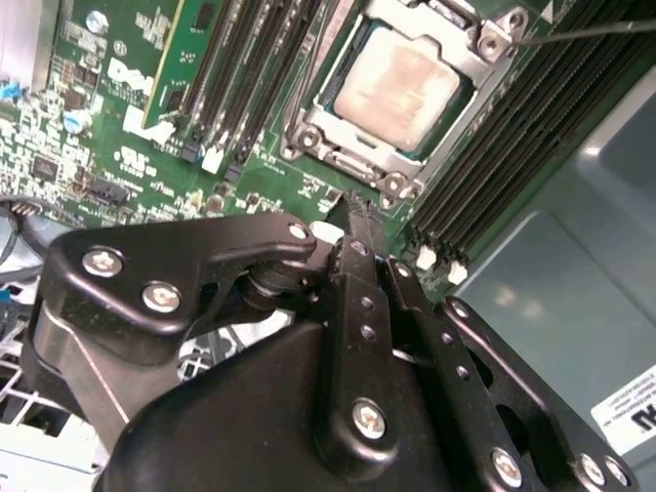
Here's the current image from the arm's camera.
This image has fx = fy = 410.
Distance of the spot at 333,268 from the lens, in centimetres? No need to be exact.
11 cm
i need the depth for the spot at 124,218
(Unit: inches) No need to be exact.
8 in
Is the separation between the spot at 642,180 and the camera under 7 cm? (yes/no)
No
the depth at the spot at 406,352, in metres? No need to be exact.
0.10 m
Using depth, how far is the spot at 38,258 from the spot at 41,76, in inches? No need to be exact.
4 in
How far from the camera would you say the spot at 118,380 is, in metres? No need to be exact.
0.06 m
